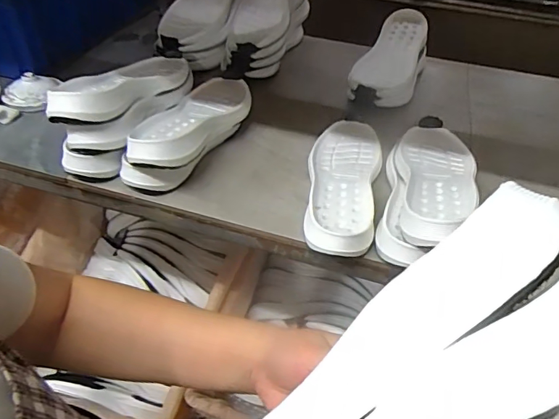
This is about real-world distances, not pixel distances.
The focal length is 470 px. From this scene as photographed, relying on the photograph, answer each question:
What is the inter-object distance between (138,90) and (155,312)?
1.416 feet

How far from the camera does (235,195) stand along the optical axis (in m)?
0.68

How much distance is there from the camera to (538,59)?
5.523ft

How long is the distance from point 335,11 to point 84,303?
162.8cm

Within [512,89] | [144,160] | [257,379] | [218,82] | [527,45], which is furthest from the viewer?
[527,45]

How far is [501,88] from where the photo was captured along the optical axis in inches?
37.96

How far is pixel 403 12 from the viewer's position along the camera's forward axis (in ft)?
3.25

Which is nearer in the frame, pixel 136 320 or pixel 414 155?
pixel 136 320

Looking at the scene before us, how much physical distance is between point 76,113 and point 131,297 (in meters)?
0.30

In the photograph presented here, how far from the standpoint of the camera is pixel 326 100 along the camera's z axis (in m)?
0.89

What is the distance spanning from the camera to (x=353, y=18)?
174.5 centimetres

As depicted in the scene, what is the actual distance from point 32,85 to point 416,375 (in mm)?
851

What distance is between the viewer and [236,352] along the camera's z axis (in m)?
0.37

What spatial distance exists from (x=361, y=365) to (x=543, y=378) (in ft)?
0.27

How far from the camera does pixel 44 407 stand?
0.26 m

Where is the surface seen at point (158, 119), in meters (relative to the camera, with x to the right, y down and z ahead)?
(-0.180, -0.133, 0.701)

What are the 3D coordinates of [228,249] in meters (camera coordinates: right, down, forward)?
(-0.125, 0.097, 1.158)

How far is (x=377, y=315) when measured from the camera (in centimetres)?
24.0

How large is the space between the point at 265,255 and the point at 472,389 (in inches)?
37.29

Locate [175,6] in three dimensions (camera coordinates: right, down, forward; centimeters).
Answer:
(-20.9, -41.0, 95.3)

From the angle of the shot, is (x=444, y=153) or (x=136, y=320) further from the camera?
(x=444, y=153)

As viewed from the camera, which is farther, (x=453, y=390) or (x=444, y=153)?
(x=444, y=153)

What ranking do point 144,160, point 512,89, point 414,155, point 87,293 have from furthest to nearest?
point 512,89 → point 414,155 → point 144,160 → point 87,293
